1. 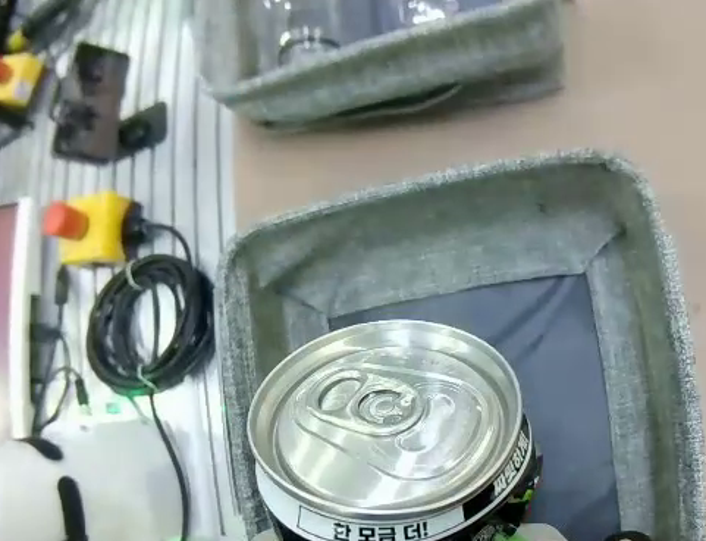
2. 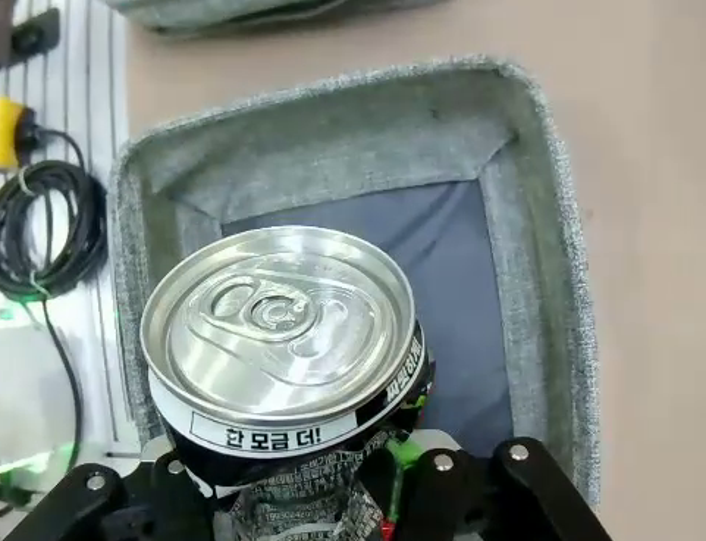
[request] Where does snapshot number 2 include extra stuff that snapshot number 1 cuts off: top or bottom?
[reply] bottom
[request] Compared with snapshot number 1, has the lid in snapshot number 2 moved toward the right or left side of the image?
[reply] left
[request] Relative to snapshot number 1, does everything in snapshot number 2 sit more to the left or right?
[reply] left
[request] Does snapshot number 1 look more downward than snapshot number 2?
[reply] no
